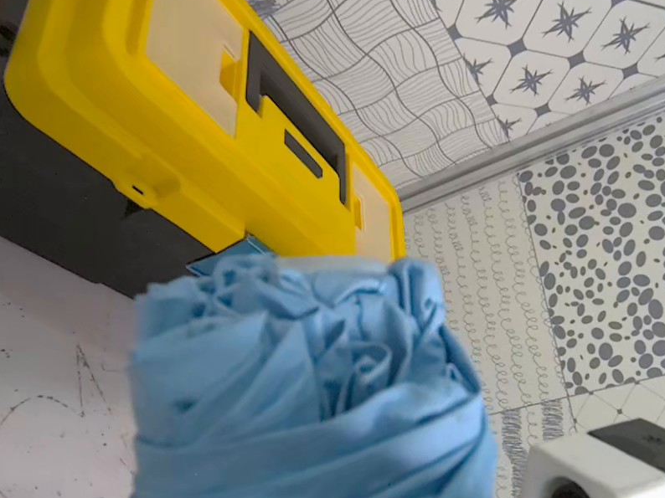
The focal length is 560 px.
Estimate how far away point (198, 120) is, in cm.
32.0
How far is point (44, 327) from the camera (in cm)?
40.1
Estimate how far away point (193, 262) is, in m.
0.388
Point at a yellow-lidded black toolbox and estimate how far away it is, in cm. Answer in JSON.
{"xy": [139, 138], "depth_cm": 30.4}
